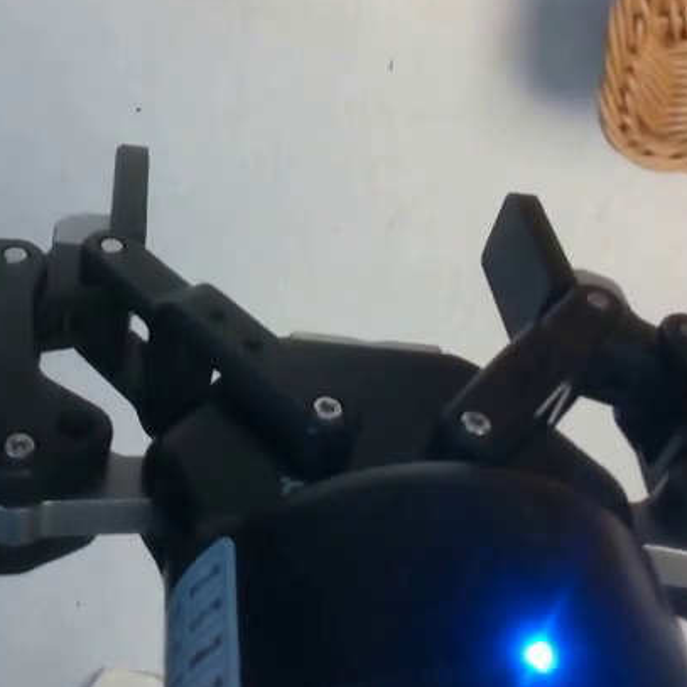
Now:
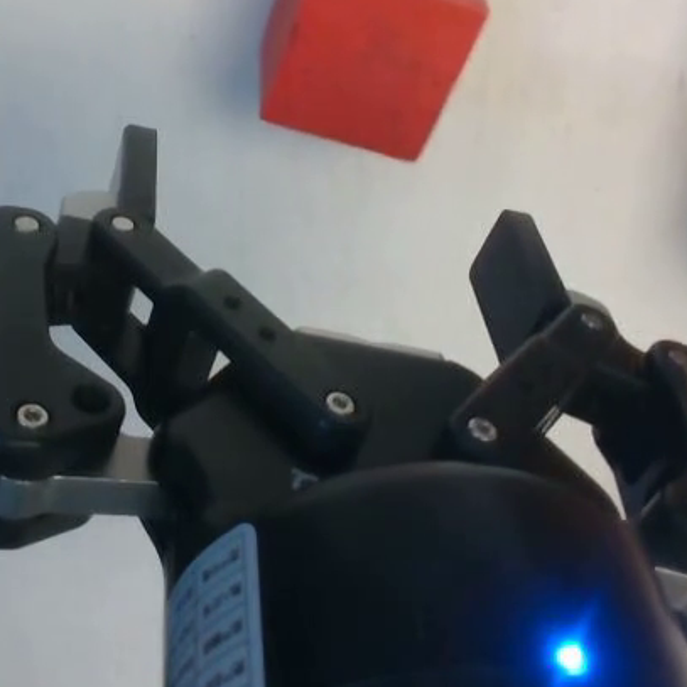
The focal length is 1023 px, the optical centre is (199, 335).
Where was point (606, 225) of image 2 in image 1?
[448, 56]
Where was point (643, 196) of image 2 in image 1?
[477, 30]
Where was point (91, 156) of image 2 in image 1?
out of view
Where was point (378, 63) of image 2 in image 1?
out of view
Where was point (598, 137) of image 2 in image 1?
out of view
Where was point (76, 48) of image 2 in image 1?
out of view
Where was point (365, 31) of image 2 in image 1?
out of view
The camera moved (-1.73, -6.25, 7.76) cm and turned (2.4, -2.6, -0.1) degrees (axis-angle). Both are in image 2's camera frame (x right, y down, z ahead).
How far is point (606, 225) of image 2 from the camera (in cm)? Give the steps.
Match in image 1: (448, 56)
Lens distortion: small
Without the rotation = (448, 56) rotated by (-2.4, 2.6, 0.1) degrees = (495, 99)
Parallax in y = 99 - 225 = -126 px
Pixels from centre = 99 - 335 = -236 px
Depth = (focal length × move down - pixels from centre × move ahead) / parallax = (1023 × (-6.25) - (-236) × 7.76) / (-126) = (-6393.75 - (-1831.36)) / (-126) = -4562.39 / (-126) = 36.2 cm
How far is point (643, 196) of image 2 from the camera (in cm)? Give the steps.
Match in image 1: (477, 30)
Lens distortion: small
Without the rotation = (477, 30) rotated by (-2.4, 2.6, 0.1) degrees = (524, 73)
Parallax in y = 73 - 196 = -123 px
Pixels from centre = 73 - 335 = -262 px
Depth = (focal length × move down - pixels from centre × move ahead) / parallax = (1023 × (-6.25) - (-262) × 7.76) / (-123) = (-6393.75 - (-2033.12)) / (-123) = -4360.63 / (-123) = 35.5 cm
